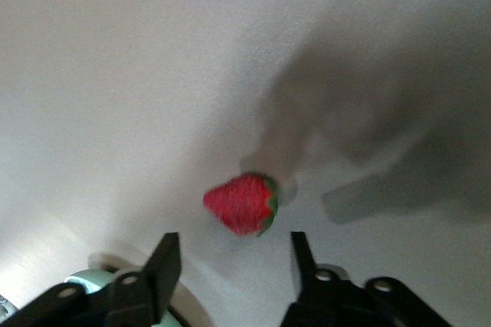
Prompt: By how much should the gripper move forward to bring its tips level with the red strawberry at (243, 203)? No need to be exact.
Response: 1 centimeter.

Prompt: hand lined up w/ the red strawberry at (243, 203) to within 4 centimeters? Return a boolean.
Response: True

